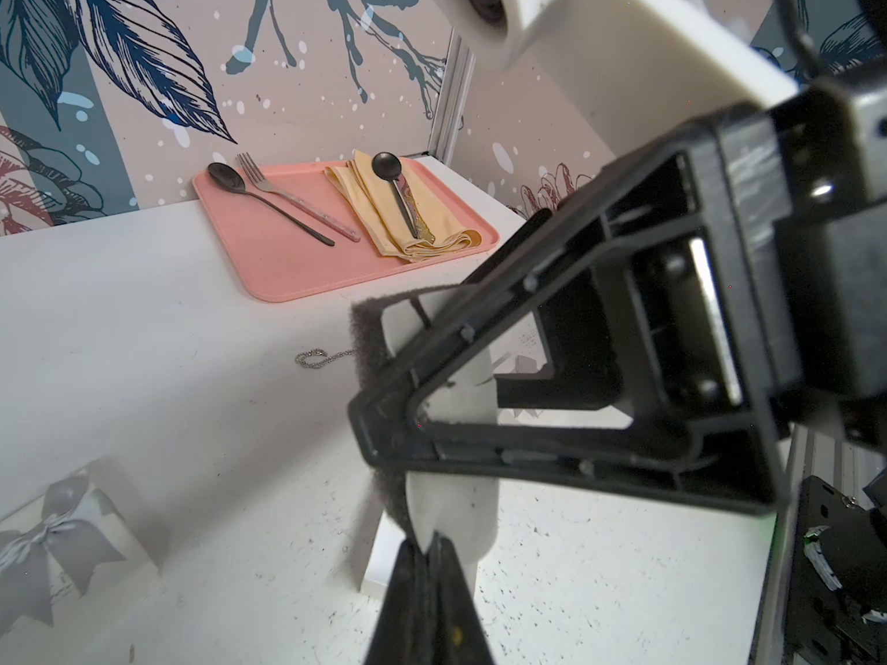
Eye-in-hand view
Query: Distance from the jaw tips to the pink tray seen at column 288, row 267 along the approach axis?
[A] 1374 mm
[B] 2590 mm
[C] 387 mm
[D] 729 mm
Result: C
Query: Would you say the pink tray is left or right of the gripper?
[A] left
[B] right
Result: A
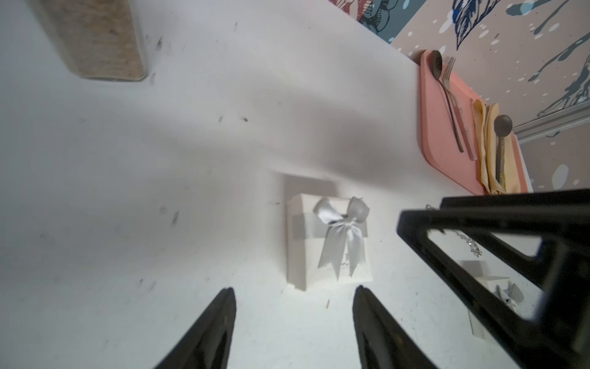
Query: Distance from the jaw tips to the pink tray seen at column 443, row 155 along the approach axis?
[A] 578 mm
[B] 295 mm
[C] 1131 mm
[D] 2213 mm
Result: B
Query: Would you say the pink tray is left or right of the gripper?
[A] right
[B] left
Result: A
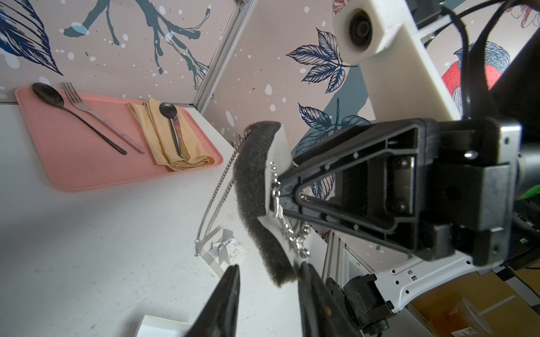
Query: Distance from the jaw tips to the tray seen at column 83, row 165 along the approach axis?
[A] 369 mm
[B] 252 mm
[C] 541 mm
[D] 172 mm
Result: B
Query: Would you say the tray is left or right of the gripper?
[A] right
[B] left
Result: B
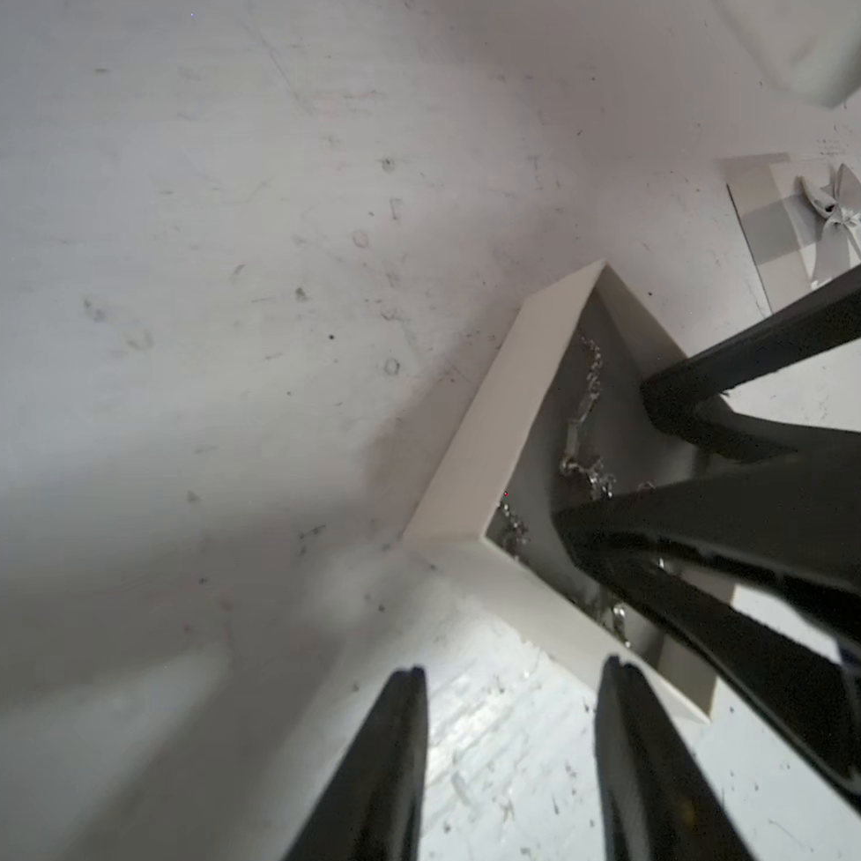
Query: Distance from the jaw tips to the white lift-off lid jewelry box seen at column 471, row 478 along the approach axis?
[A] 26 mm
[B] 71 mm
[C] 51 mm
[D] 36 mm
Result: D
